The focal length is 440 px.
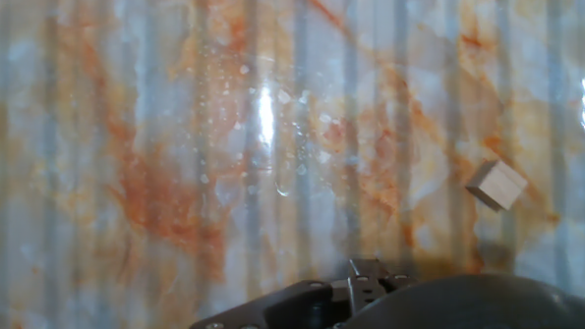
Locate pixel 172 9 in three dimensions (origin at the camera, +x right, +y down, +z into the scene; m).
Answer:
(-0.110, -0.142, 0.408)

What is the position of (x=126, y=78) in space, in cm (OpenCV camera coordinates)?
(-15.1, -7.9, 40.6)

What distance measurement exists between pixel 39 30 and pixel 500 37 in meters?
0.42

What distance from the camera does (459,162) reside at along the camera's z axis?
0.40m

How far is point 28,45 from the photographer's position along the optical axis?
1.342 feet

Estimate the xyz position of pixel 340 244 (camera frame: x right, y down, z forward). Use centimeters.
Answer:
(4.3, 7.1, 39.6)

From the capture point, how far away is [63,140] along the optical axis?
1.326 ft

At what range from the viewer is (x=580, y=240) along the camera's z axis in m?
0.39

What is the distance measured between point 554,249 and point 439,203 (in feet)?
0.35

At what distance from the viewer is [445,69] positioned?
0.40 m

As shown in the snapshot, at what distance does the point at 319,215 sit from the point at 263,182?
0.06 meters

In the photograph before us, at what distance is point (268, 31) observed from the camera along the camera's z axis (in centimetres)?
40.5

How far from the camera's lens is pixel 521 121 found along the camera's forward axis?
39.6 centimetres

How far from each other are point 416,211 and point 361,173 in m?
0.06

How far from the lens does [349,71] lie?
402 millimetres

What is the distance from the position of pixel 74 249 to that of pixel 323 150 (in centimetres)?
24.1

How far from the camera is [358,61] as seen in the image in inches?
15.83

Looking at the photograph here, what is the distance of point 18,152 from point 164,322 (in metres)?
0.20
